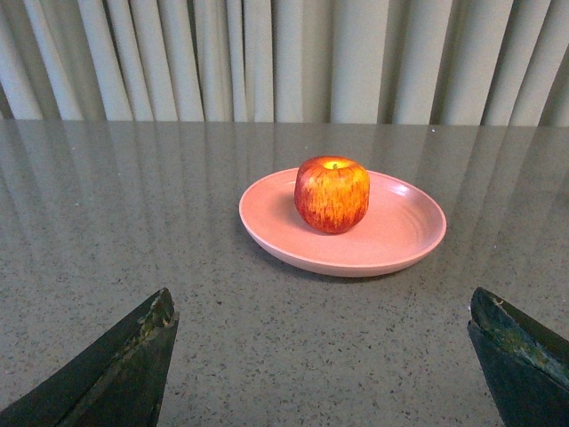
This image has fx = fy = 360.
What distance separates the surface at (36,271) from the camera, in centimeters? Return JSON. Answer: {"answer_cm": 29.5}
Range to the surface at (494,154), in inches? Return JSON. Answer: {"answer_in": 22.6}
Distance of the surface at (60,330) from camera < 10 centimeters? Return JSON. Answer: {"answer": false}
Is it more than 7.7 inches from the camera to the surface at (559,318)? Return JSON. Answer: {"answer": true}
